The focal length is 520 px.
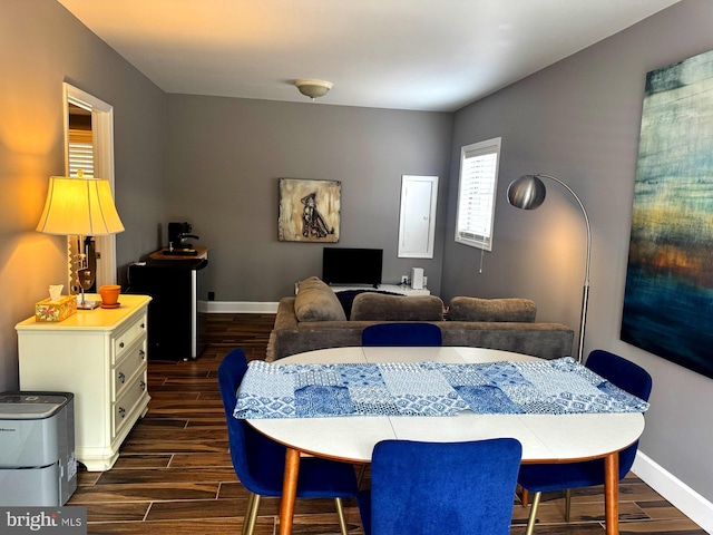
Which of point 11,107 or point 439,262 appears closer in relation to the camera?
point 11,107

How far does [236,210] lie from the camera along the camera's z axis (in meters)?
6.24

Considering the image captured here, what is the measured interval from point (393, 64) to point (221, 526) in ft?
11.4

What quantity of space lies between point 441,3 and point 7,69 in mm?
2238

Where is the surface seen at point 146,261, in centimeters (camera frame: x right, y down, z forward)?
(-192, -6, 473)

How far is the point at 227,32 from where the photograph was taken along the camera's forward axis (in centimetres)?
352

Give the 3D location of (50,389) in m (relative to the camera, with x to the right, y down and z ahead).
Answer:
(-1.54, 0.62, 2.61)

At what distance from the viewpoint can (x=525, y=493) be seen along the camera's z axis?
2.51m

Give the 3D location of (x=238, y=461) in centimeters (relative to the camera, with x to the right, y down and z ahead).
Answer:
(-41, 67, 178)

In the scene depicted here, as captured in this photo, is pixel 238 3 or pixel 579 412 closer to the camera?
pixel 579 412

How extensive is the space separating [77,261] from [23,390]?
3.08 ft

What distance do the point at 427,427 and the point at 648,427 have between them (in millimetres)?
1883

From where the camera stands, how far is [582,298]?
11.3 feet

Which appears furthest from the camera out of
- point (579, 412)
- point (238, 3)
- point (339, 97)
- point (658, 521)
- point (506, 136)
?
point (339, 97)

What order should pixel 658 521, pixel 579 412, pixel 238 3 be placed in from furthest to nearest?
pixel 238 3 > pixel 658 521 > pixel 579 412

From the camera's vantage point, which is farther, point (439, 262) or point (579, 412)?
point (439, 262)

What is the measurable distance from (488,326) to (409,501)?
2.03 m

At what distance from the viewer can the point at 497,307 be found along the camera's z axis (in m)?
3.45

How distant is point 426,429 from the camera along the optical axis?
5.51ft

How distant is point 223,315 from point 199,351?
160cm

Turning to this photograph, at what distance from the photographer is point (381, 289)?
20.6ft

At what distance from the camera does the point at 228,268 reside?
6.33 metres

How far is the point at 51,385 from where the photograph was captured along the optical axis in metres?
2.60
